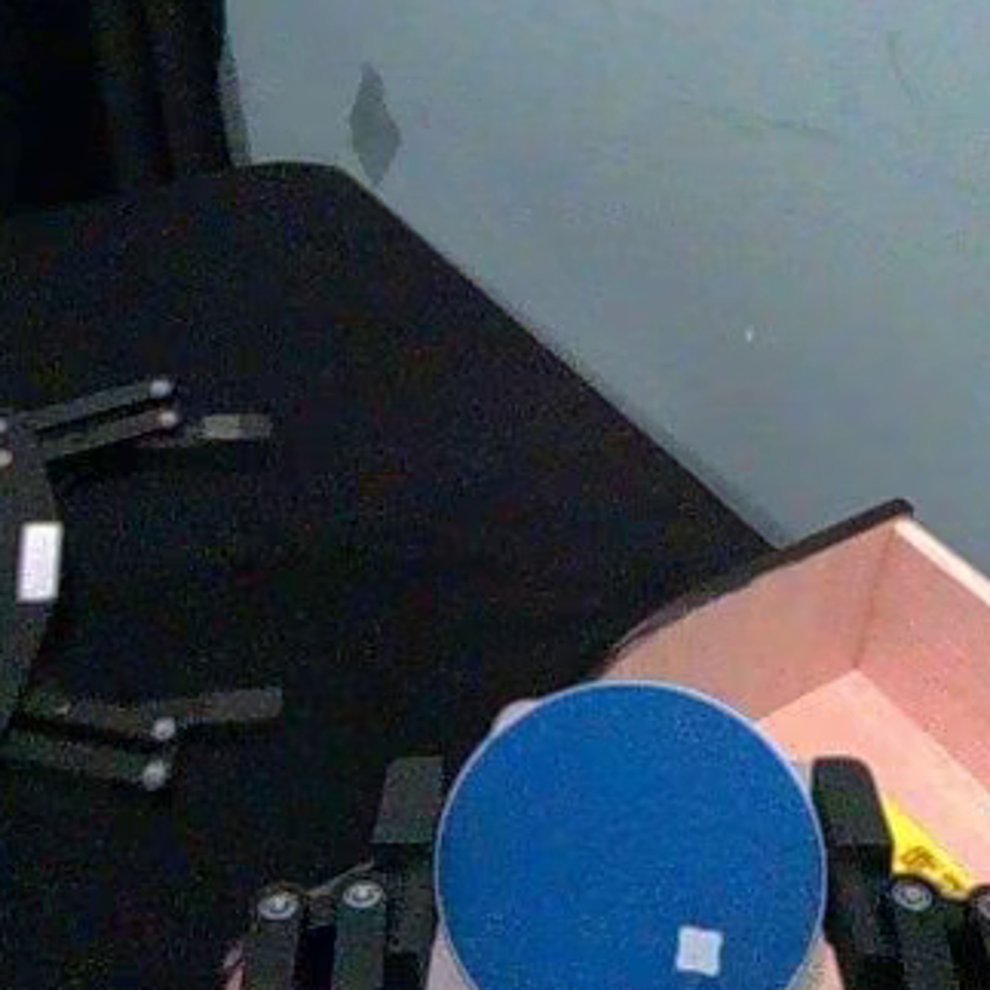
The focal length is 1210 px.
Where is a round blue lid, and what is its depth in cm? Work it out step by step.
Location: (629, 850)
Edge pixels: (436, 865), (822, 865)
Span in the image = 822 - 436 = 386 px
Physical span ≈ 4.6 cm
Depth = focal length * physical span / span in the image = 1210 * 4.6 / 386 = 14.4 cm
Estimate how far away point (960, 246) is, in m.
0.378
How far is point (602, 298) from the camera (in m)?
0.571
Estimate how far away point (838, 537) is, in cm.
29.5
